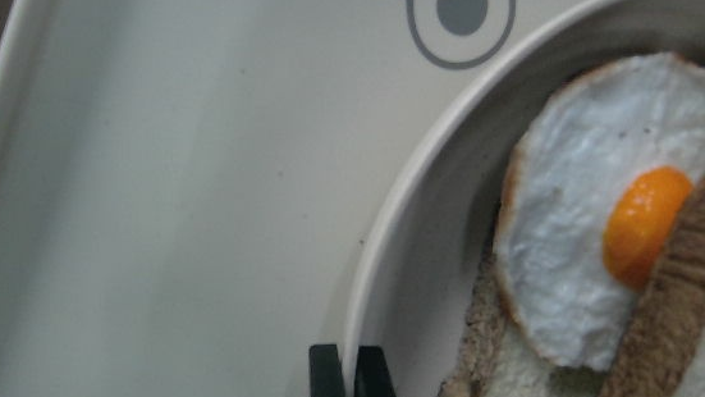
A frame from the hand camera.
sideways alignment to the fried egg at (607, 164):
0.07 metres right
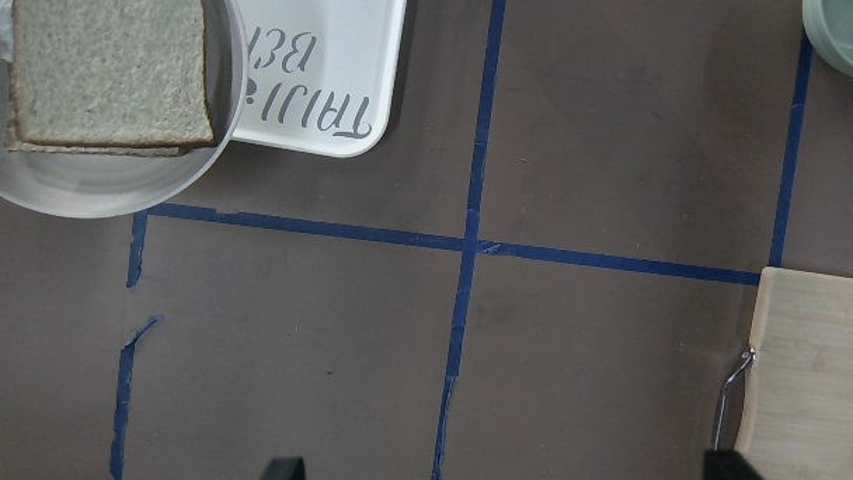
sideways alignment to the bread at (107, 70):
0.21 metres left
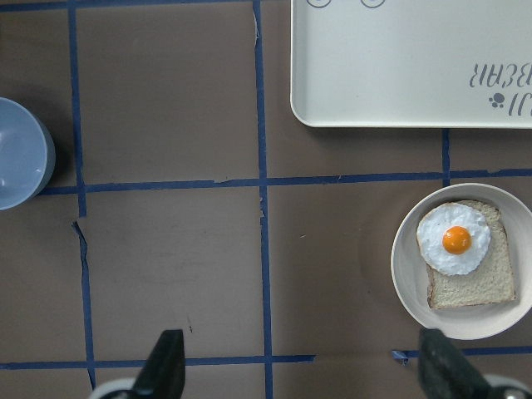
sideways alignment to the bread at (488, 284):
0.27 metres right
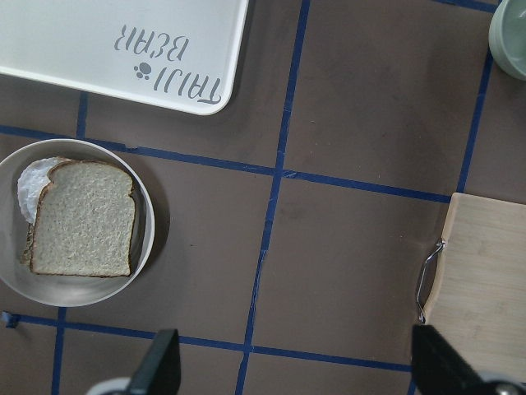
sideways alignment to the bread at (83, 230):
0.23 metres left
